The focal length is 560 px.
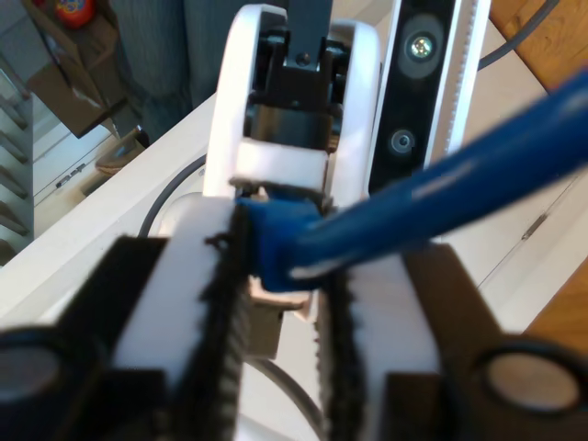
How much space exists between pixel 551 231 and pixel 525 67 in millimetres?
536

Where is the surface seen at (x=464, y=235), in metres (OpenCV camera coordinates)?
(0.514, 0.054, 1.763)

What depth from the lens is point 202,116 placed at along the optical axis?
140.9 centimetres

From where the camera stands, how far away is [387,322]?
0.072 m

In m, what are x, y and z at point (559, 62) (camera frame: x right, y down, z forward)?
(0.788, -0.478, 1.720)

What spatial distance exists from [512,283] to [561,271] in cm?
18.1

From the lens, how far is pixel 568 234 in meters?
1.836

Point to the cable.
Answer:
(441, 184)

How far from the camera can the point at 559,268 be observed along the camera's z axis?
1.814m

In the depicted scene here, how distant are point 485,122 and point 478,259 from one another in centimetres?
43.2

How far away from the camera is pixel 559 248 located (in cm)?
182.3

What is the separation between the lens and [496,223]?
5.877 feet

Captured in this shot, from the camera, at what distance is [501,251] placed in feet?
5.847

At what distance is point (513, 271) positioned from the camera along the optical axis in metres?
1.781
